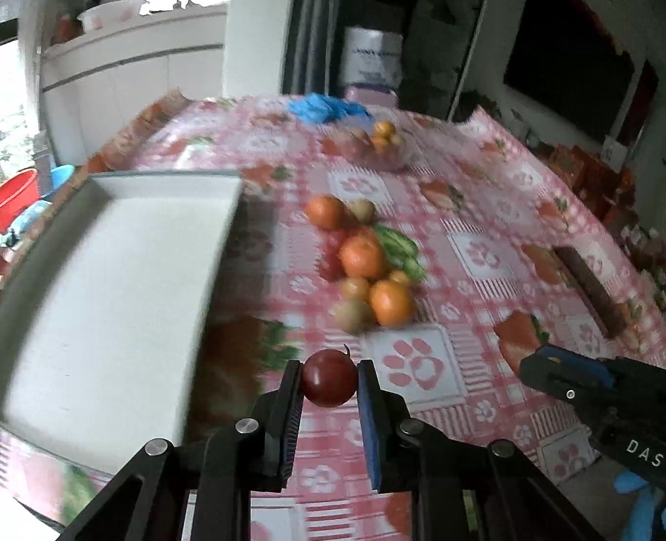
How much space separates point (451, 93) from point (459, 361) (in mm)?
2038

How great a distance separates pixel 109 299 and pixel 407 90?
1.959m

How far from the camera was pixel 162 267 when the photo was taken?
234mm

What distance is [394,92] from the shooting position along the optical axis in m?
1.328

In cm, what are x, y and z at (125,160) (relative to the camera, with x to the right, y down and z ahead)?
(-32.2, -18.0, 36.4)

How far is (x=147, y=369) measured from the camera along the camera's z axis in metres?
0.169

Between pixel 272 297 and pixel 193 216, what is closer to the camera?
pixel 272 297

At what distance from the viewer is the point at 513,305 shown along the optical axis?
0.897 feet

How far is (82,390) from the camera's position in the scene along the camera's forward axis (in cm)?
14.3

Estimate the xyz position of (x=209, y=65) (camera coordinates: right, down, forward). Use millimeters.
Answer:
(-588, -1002, 1111)

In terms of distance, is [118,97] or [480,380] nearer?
[480,380]

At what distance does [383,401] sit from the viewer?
0.086m

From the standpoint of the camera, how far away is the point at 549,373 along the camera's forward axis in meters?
0.120

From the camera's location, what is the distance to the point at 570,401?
0.103m

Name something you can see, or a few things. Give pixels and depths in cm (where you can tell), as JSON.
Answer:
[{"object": "empty white tray", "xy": [99, 280], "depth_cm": 21.0}, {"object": "pink tablecloth", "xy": [498, 231], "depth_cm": 37.0}, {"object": "red bucket", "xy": [12, 197]}, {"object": "dark flat bar", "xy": [592, 290]}, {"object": "small dark red fruit", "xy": [330, 378], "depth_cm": 10.3}]

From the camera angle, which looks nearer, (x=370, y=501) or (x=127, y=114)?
(x=370, y=501)

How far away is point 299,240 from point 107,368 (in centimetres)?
20.6

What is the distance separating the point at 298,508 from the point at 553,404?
0.750ft
